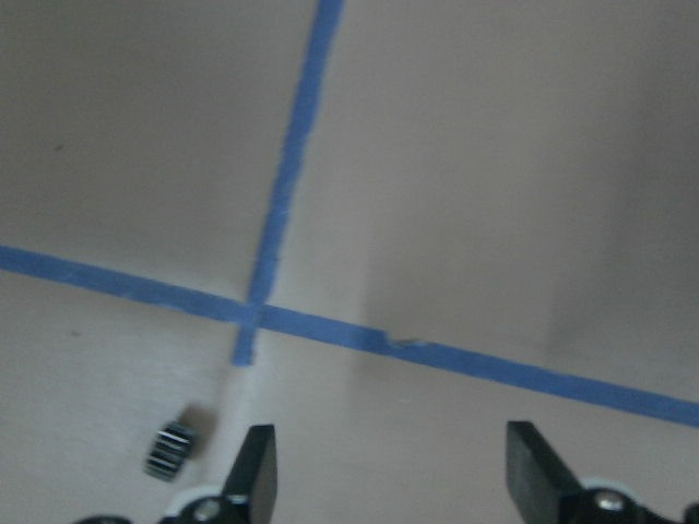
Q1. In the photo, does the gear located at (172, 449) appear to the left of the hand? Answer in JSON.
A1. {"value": true}

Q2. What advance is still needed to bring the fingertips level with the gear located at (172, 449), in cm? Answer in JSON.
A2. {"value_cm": 4.5}

